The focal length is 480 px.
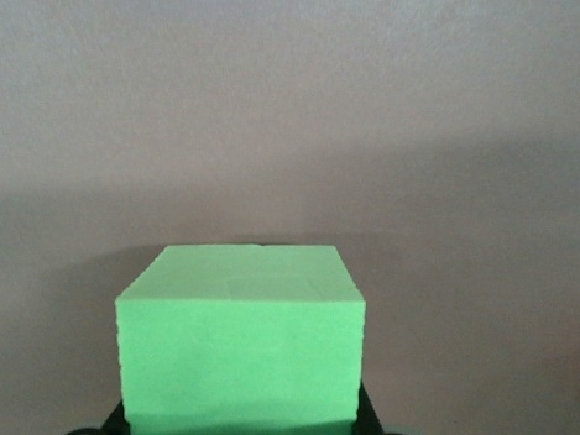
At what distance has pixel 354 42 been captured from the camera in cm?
18.4

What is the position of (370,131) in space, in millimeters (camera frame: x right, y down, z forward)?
(32, -34, 193)

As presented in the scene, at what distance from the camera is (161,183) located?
0.621ft

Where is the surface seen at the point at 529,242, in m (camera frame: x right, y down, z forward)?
(0.107, 0.011, 0.214)

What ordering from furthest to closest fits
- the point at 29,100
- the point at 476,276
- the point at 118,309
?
the point at 476,276 → the point at 29,100 → the point at 118,309

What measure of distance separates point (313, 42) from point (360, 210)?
6.9 centimetres

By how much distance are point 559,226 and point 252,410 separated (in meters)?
0.17

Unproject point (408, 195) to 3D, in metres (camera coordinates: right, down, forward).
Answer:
(0.050, -0.009, 0.202)

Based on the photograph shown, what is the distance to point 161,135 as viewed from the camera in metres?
0.18

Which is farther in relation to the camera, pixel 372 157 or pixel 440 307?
pixel 440 307

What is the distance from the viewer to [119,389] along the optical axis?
0.21 meters

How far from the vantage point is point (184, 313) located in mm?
112

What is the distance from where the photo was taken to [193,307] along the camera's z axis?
0.11 metres

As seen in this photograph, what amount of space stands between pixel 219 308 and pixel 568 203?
6.80 inches

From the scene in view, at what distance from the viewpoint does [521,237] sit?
21.3 cm

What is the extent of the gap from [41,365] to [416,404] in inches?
6.83

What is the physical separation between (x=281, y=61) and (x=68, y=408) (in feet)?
0.58

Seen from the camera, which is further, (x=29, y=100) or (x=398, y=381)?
(x=398, y=381)

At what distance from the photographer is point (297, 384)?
0.12 metres

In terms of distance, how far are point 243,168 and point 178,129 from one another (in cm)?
2.9

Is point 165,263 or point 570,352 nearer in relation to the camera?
point 165,263

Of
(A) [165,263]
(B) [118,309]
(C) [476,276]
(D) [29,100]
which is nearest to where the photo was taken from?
(B) [118,309]

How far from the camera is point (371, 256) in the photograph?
20.7cm
